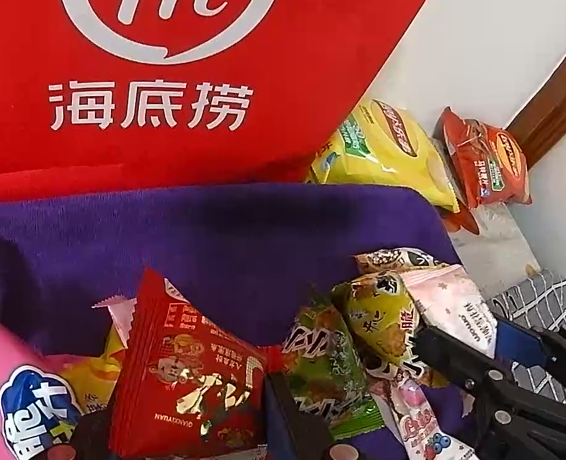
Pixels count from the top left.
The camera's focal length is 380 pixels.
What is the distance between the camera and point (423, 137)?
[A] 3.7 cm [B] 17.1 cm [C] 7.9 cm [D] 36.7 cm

[D]

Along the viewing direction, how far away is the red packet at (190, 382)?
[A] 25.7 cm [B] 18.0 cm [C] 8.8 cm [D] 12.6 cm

[C]

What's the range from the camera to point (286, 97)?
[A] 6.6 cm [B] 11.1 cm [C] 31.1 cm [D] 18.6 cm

[D]

